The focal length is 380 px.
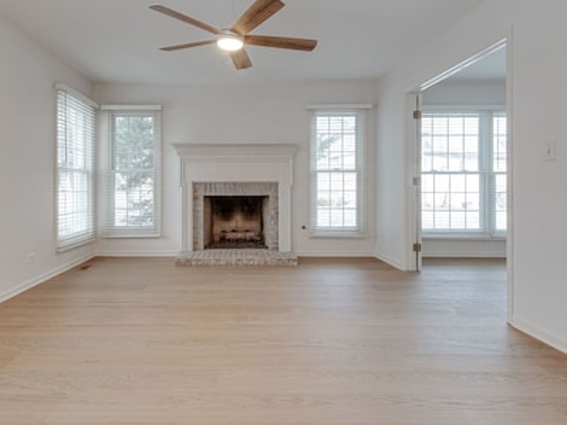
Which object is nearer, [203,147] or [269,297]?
[269,297]

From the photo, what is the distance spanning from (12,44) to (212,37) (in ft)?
6.04

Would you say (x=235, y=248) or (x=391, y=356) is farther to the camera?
(x=235, y=248)

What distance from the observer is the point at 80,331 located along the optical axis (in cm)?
248

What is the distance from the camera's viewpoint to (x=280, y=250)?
545cm

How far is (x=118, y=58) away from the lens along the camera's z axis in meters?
4.05

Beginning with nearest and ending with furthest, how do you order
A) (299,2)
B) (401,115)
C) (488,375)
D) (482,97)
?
1. (488,375)
2. (299,2)
3. (401,115)
4. (482,97)

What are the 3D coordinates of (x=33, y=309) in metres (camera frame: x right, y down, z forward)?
(-2.06, 0.79, 2.89)

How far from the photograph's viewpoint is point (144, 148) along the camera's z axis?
5.18m

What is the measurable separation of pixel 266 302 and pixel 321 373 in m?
1.31

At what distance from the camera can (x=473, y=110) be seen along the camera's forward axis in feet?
18.8

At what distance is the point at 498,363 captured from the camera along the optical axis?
93.0 inches

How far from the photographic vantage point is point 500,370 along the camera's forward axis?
228 centimetres

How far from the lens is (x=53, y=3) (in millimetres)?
2763

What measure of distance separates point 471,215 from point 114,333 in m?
5.08

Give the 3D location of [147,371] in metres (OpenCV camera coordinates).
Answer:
(-0.75, 0.86, 2.00)

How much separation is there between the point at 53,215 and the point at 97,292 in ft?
3.87

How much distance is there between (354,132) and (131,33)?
131 inches

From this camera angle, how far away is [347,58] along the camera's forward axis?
4461 mm

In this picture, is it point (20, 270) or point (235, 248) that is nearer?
point (20, 270)

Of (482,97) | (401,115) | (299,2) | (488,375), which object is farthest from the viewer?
(482,97)

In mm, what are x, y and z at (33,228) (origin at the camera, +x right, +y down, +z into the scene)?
(-2547, 158, 3540)

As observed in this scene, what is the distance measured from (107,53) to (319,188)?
10.7ft
